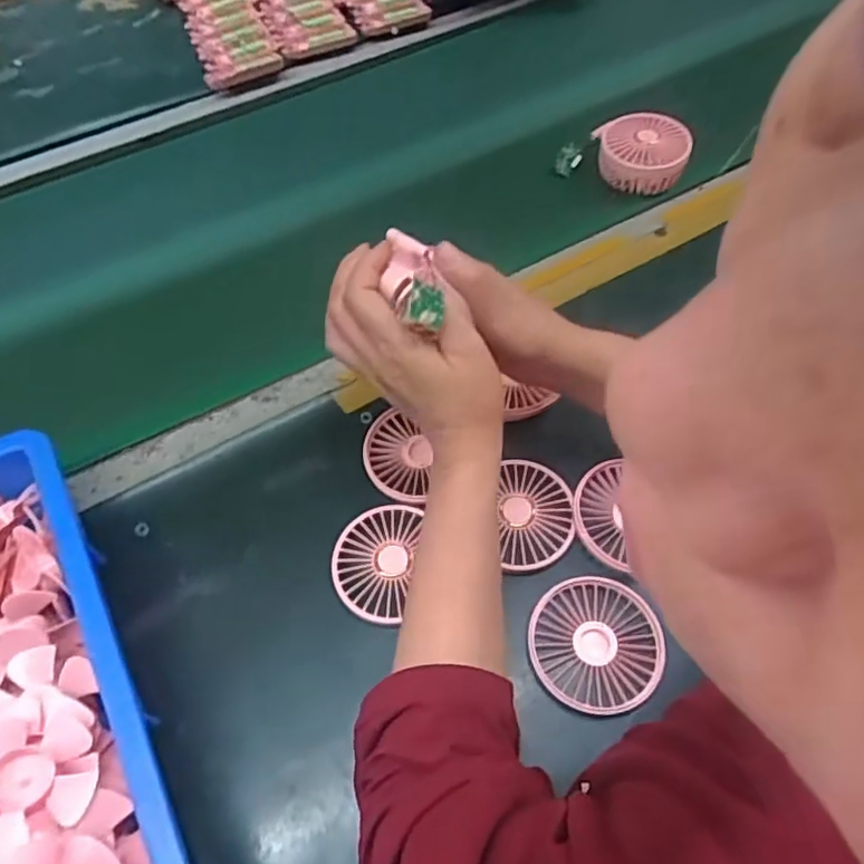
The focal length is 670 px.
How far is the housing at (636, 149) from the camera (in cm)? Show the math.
Edges: (592, 137), (693, 137)
Real span: about 10.4 cm
Apparent span = 693 - 592 = 101 px
Distance = focal length * real span / apparent span = 670 * 10.4 / 101 = 69.0 cm
